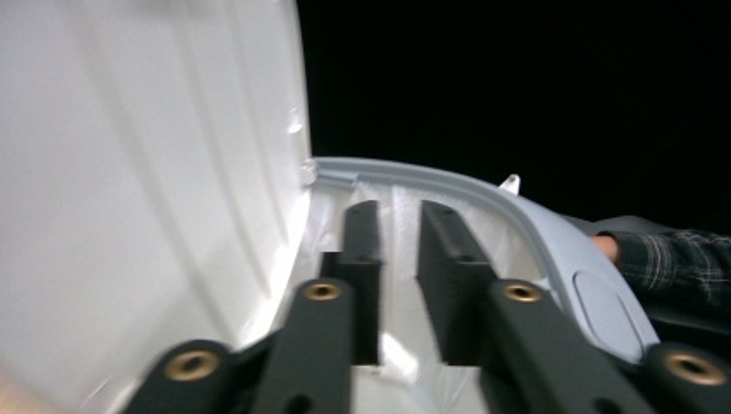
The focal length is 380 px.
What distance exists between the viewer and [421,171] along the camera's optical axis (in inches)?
9.00

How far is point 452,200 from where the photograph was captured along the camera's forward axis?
0.740 ft

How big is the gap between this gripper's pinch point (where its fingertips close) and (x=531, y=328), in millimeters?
57

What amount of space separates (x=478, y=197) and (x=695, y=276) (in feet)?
1.145

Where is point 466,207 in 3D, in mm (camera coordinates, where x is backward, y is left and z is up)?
(-224, -60, 0)

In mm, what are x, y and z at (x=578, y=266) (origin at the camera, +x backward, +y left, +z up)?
(-171, -98, -27)

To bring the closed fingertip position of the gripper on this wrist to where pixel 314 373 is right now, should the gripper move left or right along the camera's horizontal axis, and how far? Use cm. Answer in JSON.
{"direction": "left", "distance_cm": 1.7}

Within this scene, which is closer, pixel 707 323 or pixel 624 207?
pixel 707 323

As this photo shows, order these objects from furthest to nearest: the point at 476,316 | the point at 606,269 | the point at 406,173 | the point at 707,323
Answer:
the point at 707,323 > the point at 406,173 > the point at 606,269 > the point at 476,316

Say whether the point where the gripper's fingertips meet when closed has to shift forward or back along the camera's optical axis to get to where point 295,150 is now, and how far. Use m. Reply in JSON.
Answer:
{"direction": "forward", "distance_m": 0.097}

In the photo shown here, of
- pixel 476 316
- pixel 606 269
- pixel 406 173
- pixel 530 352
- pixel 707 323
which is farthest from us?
pixel 707 323

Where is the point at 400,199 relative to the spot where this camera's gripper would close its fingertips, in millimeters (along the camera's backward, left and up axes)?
(-115, -12, 12)

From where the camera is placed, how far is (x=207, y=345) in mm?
60

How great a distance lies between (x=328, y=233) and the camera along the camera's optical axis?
229 mm

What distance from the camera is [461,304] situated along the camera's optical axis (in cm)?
7.7

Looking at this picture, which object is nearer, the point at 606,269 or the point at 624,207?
the point at 606,269

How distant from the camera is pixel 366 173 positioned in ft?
0.751

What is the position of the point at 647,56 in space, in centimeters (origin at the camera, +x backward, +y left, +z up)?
(-100.8, -76.5, 41.1)

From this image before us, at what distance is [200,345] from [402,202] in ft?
0.581

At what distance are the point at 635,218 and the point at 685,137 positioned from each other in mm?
306

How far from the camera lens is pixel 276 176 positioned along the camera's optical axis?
195mm

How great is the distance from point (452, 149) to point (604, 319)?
47.67 inches

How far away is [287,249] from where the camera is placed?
20.9cm

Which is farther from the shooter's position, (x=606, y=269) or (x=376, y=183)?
(x=376, y=183)

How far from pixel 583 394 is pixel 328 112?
4.533 feet

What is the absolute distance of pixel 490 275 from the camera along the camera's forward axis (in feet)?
0.251

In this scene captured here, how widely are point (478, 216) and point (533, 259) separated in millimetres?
45
